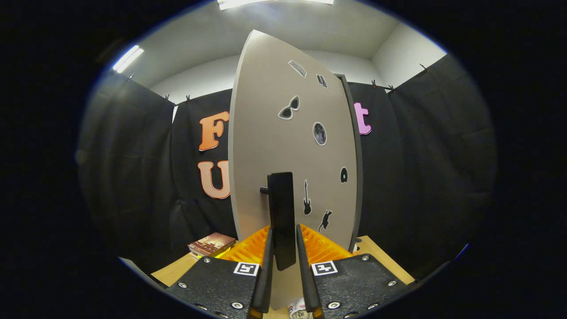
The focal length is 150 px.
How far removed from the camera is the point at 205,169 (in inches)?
36.46

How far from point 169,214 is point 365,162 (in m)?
1.496

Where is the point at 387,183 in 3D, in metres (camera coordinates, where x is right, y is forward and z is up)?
(0.717, 0.857, -0.147)

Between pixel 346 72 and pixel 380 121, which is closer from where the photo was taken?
pixel 380 121

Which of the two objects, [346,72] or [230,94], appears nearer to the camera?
[230,94]

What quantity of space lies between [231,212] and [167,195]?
54.5 centimetres

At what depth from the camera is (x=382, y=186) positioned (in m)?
0.861

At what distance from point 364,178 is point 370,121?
0.478 meters

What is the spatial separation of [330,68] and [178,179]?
2.053m

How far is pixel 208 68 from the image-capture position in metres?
1.285

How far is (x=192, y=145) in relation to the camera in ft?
3.101

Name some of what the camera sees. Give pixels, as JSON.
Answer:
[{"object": "wooden tabletop", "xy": [383, 259]}]

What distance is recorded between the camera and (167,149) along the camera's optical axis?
871mm

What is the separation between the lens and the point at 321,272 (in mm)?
58

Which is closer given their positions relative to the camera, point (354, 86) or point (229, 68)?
point (354, 86)

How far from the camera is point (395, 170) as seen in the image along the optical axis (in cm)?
85.2

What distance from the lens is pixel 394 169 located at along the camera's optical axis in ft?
2.801

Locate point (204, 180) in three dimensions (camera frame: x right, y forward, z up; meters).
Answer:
(-0.601, 0.926, -0.123)
